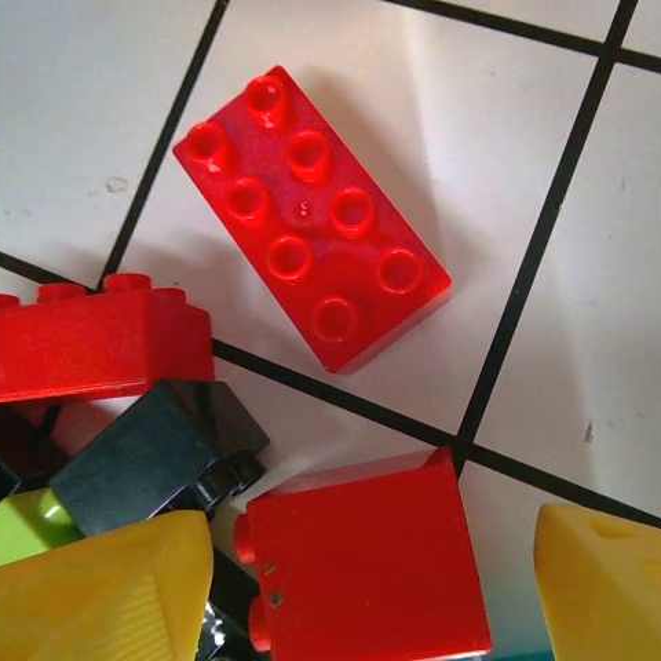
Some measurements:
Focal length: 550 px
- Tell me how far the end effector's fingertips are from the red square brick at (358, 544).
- 0.3 cm from the fingertips.
